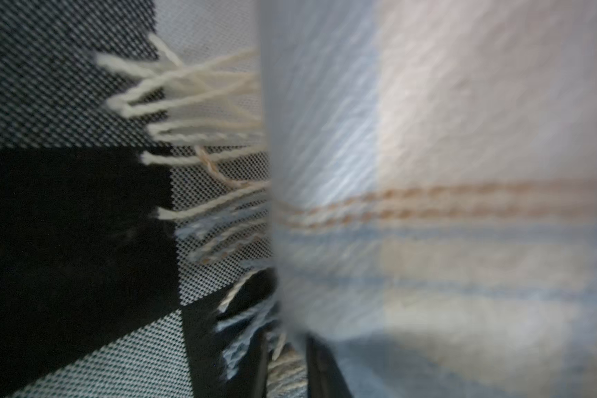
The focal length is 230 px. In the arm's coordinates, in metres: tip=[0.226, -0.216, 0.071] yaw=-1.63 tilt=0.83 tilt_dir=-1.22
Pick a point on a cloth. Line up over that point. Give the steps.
Cloth: pixel (445, 113)
Where the gripper would land: (225, 290)
Error right in the picture ~ 0.001 m
Error up in the picture ~ 0.075 m
Picture right, in the arm's axes = (cos(yaw), sin(yaw)) = (cos(-1.63), sin(-1.63)) = (-0.059, -0.998)
Picture up, in the arm's axes = (-sin(yaw), cos(yaw)) = (0.998, -0.059)
Move = error right * picture right + error up * picture up = 0.001 * (-0.059, -0.998) + 0.075 * (0.998, -0.059) = (0.075, -0.005) m
New position = tip + move = (0.226, -0.216) + (0.075, -0.005) = (0.301, -0.221) m
Length of the move = sqrt(0.075**2 + (-0.005)**2) = 0.075 m
Lined up already (within 0.02 m)? 0.075 >= 0.02, so no
